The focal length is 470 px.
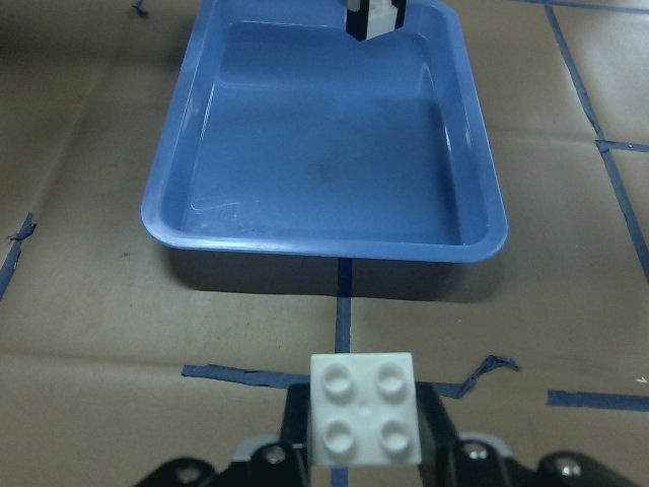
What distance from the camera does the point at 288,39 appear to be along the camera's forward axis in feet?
1.646

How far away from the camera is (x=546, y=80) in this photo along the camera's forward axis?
49.3cm

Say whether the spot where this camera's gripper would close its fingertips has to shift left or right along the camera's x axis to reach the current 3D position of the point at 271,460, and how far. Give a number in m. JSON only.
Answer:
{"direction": "left", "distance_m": 0.025}

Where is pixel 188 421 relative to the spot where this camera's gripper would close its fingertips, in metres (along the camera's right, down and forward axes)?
(-0.097, 0.050, 0.124)

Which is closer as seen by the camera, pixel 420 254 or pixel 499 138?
pixel 420 254

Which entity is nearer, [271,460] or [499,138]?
[271,460]

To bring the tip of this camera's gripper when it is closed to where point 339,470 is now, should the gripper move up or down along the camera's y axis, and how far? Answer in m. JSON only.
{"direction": "down", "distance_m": 0.073}

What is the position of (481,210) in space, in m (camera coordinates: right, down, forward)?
(0.113, -0.022, 0.353)

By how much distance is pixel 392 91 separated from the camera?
46.4cm

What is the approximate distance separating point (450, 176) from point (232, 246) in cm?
20.1

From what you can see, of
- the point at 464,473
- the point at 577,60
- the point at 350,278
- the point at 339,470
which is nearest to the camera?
the point at 464,473

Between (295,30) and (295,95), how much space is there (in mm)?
106

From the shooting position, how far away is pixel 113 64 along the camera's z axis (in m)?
0.465

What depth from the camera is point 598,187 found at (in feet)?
1.352

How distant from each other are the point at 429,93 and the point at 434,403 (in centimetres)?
38.8

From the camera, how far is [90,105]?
43.2cm

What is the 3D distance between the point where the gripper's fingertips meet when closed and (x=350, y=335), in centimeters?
16.0

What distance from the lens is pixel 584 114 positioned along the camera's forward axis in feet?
1.528

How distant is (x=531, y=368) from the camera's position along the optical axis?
315 mm

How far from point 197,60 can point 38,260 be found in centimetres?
22.2

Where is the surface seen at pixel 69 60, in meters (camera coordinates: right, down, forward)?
(-0.260, -0.179, 0.464)

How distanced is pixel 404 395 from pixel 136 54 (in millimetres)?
467

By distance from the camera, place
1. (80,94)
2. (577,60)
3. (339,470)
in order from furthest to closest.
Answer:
(577,60)
(80,94)
(339,470)

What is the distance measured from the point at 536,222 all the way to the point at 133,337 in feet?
1.048

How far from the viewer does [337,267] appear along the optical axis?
0.349 metres

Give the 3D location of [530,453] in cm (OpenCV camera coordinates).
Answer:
(12.2, 13.0, 28.5)

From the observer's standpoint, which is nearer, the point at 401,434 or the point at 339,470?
the point at 401,434
